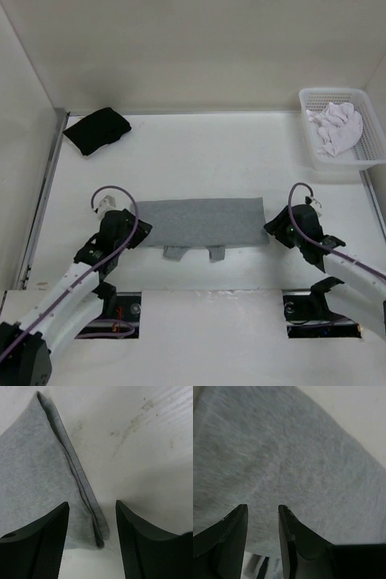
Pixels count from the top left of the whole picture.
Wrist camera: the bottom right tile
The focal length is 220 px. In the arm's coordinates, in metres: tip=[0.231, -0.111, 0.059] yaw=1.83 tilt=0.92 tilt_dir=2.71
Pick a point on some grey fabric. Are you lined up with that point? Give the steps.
Grey fabric: pixel (278, 455)
Spot straight below the gripper: (226, 495)
Error right in the image ≈ 0.059 m
Error up in the image ≈ 0.031 m
Image right, in the arm's axes = (cos(yaw), sin(yaw)) = (cos(1.83), sin(1.83)) = (-0.256, 0.967)
Image up, in the arm's axes = (-sin(yaw), cos(yaw)) = (-0.967, -0.256)
Move = error right · image right + error up · image up = 0.059 · (-0.256, 0.967) + 0.031 · (-0.967, -0.256) = (-0.045, 0.049) m
Goal = tip + move = (0.231, -0.111) + (-0.045, 0.049) = (0.186, -0.062) m
Length of the move = √((-0.045)² + 0.049²) = 0.067 m
Lined up (within 0.02 m)? 0.067 ≥ 0.02, so no
